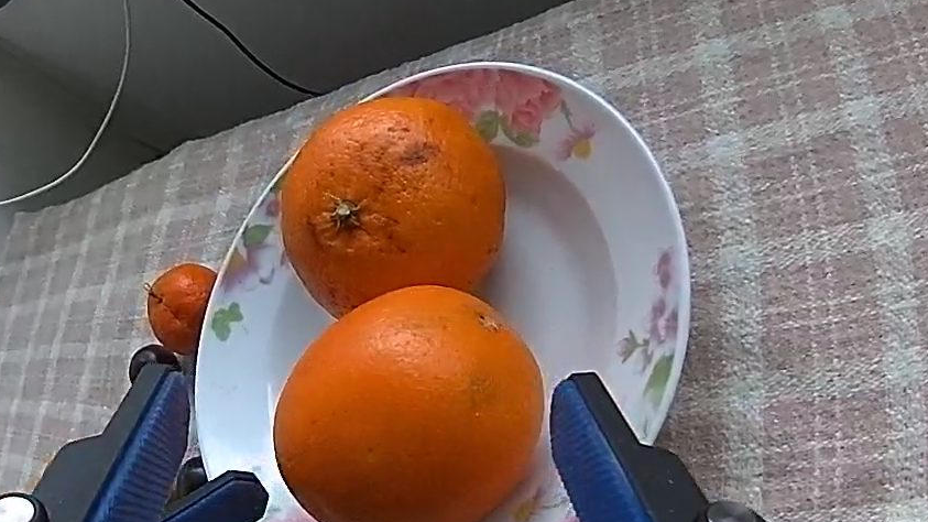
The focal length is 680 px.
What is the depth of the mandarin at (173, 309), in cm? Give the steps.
Actual span ≈ 4.0 cm
Edges: (164, 347), (186, 262)
Span in the image = √((186 − 164)² + (347 − 262)²) = 88 px
Distance = focal length × actual span / span in the image = 680 × 4.0 / 88 = 30.9 cm
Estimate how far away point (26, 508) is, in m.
0.07
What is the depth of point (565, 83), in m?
0.20
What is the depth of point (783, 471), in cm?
14.1
